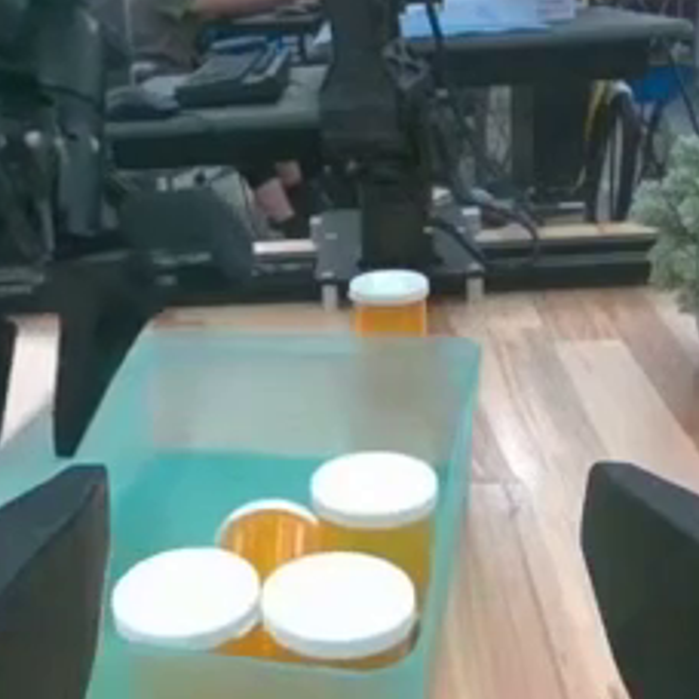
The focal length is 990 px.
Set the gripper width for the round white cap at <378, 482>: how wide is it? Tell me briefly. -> The round white cap at <378, 482> is approximately 4 cm in width.
